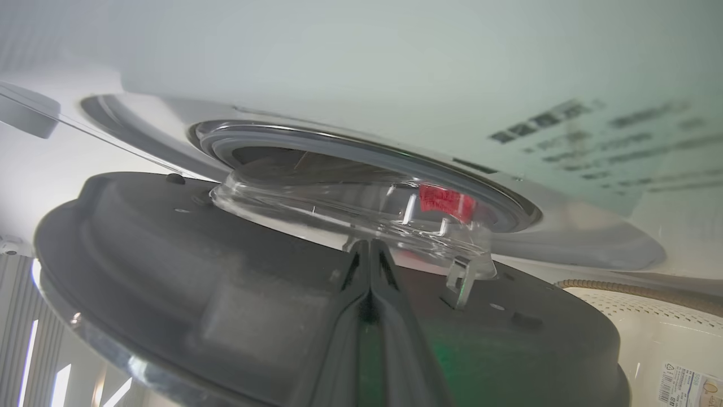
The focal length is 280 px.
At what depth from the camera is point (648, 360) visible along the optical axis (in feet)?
1.23

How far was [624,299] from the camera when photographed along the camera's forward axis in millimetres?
327

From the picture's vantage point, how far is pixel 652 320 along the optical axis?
35.4 cm

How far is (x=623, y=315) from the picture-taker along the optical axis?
0.36 m

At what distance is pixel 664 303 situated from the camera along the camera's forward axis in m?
0.29
